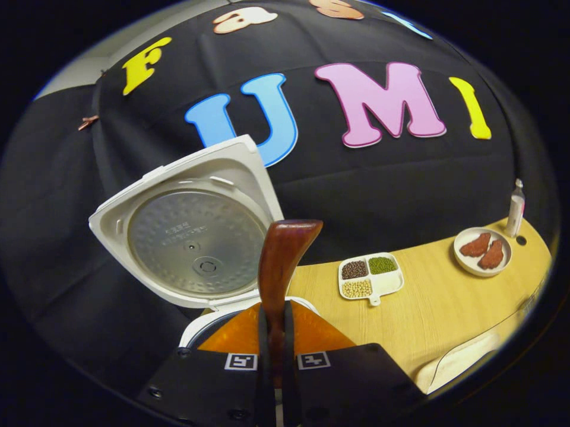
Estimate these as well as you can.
Question: what depth is the surface at (351, 88) at
A. 0.120 metres
B. 0.217 metres
C. 0.394 metres
D. 0.066 metres
Answer: C. 0.394 metres

Question: Is the distance from the camera to the surface at (351, 274) greater than the distance to the surface at (257, 235)?
A. Yes
B. No
Answer: A. Yes

Question: Estimate the distance between the camera and the surface at (130, 211).
A. 0.253 metres
B. 0.155 metres
C. 0.673 metres
D. 0.413 metres
Answer: B. 0.155 metres

